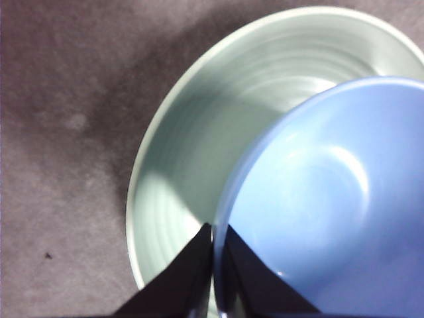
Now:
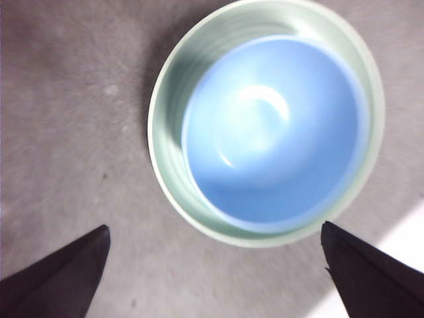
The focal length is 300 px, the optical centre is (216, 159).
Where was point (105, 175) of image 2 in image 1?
[49, 254]
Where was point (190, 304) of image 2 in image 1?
out of view
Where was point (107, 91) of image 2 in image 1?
[67, 122]
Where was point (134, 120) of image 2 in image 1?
[107, 171]
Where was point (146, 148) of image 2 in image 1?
[122, 215]
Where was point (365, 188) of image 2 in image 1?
hidden
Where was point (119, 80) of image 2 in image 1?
[89, 107]
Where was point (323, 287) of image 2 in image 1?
out of view
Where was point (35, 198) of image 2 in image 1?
out of view
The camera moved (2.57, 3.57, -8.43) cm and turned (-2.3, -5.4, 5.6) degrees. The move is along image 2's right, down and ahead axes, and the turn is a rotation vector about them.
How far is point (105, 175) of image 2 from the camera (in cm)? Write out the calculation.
Match in image 1: (49, 254)
Lens distortion: small
Corrected for the turn = (49, 254) rotated by (2.3, 5.4, -5.6) degrees = (95, 251)
Shift in y = 251 − 175 = 76 px
Pixels from centre = 251 − 159 = 92 px
Depth = (focal length × move down − pixels from centre × move ahead) ÷ shift = (300 × 3.57 − 92 × (-8.43)) ÷ 76 = (1071 − (-775.56)) ÷ 76 = 1846.56 ÷ 76 = 24.3 cm
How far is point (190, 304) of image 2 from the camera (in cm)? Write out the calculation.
Match in image 1: out of view, so can't triangulate
Depth by eye ≈ 28.8 cm
